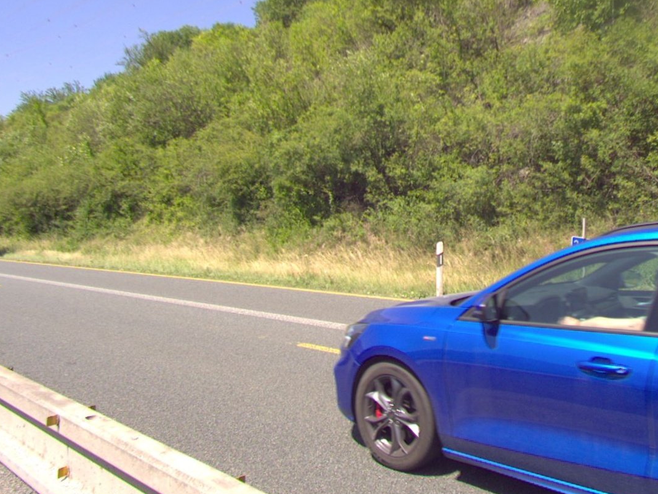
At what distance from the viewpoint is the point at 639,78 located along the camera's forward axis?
11791 millimetres

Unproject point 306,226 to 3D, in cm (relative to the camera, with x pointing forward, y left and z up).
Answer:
(1942, 65, 63)

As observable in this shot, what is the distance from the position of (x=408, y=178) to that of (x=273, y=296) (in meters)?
5.90

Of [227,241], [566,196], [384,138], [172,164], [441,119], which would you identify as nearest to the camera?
[566,196]

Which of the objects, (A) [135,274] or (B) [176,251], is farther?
(B) [176,251]

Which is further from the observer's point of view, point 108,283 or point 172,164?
point 172,164

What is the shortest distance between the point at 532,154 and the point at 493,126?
138 cm

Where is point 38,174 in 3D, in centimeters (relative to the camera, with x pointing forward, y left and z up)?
(4346, 1880, 475)

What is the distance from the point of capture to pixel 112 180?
30.1 metres

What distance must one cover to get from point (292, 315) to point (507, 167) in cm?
779

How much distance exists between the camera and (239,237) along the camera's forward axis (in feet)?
72.8

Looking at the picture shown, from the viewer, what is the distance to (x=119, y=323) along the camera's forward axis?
10152 mm

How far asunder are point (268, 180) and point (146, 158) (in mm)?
9908

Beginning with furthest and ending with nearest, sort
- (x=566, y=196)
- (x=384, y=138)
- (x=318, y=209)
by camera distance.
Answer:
(x=318, y=209)
(x=384, y=138)
(x=566, y=196)

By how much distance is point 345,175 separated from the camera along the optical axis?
60.5 feet

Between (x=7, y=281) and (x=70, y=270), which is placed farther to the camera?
(x=70, y=270)

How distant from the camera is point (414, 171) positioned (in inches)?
650

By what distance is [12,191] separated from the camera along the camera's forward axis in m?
43.7

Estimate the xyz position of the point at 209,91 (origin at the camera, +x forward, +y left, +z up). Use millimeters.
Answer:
(29563, 5466, 7078)

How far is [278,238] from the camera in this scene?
20.1 meters

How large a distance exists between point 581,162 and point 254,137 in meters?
13.0

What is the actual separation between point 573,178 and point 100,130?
2843cm

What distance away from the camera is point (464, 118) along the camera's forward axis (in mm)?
15663
